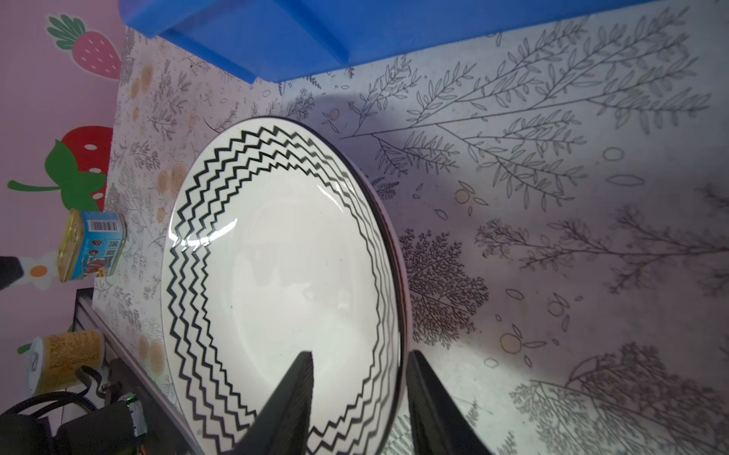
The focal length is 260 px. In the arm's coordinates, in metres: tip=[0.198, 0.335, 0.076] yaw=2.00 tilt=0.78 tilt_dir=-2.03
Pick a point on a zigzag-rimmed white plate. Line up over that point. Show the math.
Zigzag-rimmed white plate: at (284, 278)
Going straight down, the gripper lands at: (387, 345)
Gap right in the image ~ -0.092 m
Gap up in the image ~ 0.022 m
Image right, in the arm's axes = (cos(yaw), sin(yaw)) = (cos(2.00), sin(2.00)) = (-0.416, 0.909)
Image up, in the arm's axes = (-sin(yaw), cos(yaw)) = (-0.909, -0.416)
Move = gap right * image right + gap up * image up = -0.092 * (-0.416, 0.909) + 0.022 * (-0.909, -0.416) = (0.018, -0.093) m
New position = tip + move = (0.198, 0.335) + (0.018, -0.093) = (0.216, 0.242) m
Distance to move = sqrt(0.018**2 + (-0.093)**2) = 0.095 m
Already lined up (within 0.02 m)? 0.095 >= 0.02, so no
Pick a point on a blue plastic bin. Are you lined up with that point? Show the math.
Blue plastic bin: at (274, 40)
Going straight down, the gripper lands at: (387, 345)
Gap right in the image ~ -0.066 m
Gap up in the image ~ 0.161 m
Image right, in the arm's axes = (cos(yaw), sin(yaw)) = (cos(2.00), sin(2.00)) = (-0.416, 0.909)
Image up, in the arm's axes = (-sin(yaw), cos(yaw)) = (-0.909, -0.416)
Move = gap right * image right + gap up * image up = -0.066 * (-0.416, 0.909) + 0.161 * (-0.909, -0.416) = (-0.119, -0.127) m
New position = tip + move = (0.198, 0.335) + (-0.119, -0.127) = (0.079, 0.208) m
Distance to move = sqrt((-0.119)**2 + (-0.127)**2) = 0.174 m
Lined up (within 0.02 m)? 0.174 >= 0.02, so no
